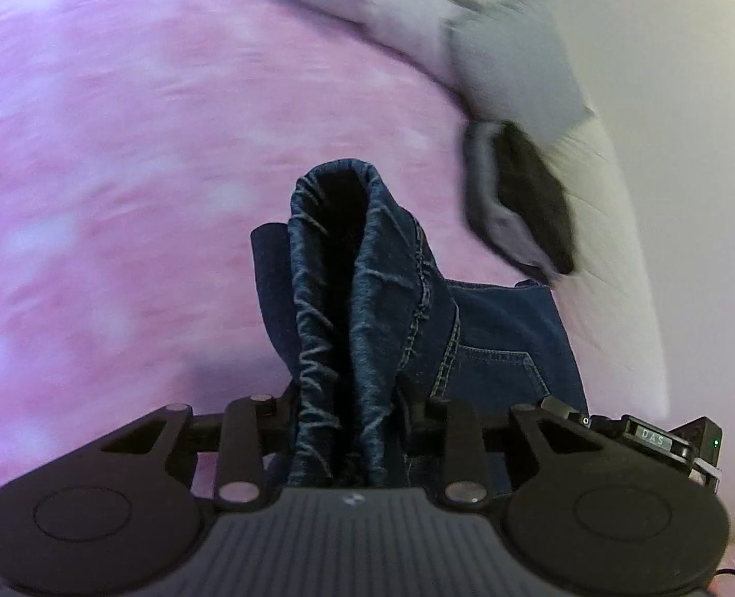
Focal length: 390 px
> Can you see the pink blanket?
Yes
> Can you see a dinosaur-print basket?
No
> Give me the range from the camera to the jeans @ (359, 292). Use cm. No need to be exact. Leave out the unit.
12
